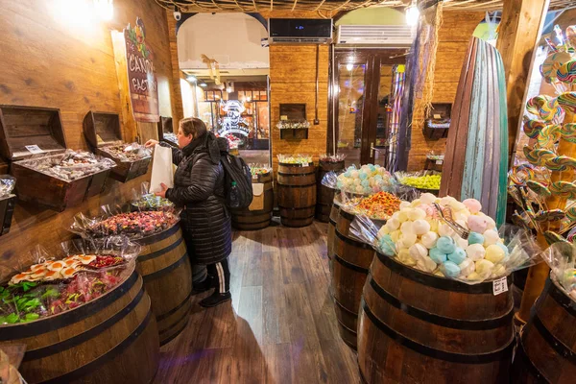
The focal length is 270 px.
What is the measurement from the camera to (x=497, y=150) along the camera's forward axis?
1534 millimetres

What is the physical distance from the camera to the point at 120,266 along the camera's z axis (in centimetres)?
144

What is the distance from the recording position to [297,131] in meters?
4.56

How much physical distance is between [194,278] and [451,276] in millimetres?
2395

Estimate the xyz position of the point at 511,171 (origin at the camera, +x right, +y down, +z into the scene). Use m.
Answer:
(1.51, -0.14, 1.86)

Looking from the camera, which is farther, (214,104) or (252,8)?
(214,104)

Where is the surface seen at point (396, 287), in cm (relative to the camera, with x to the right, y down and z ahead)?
(43, 38, 110)

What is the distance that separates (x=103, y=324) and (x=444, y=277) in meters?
1.40

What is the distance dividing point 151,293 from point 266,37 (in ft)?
12.8

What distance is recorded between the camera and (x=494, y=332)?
1004 millimetres

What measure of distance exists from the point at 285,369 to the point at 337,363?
0.36 metres

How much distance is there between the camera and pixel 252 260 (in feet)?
10.8

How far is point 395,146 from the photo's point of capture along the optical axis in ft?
15.6

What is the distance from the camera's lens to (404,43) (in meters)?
4.28

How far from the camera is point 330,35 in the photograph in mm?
4129

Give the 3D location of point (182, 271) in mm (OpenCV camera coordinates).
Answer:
(-763, 575, 1987)

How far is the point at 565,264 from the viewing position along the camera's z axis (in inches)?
37.2

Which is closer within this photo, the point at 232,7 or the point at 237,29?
the point at 232,7

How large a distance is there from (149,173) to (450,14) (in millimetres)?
4718

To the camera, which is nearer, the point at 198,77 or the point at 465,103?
the point at 465,103

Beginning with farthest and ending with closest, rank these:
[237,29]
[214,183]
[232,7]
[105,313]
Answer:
[237,29], [232,7], [214,183], [105,313]

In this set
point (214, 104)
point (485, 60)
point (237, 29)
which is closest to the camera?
point (485, 60)

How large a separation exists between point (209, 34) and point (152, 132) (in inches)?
82.5
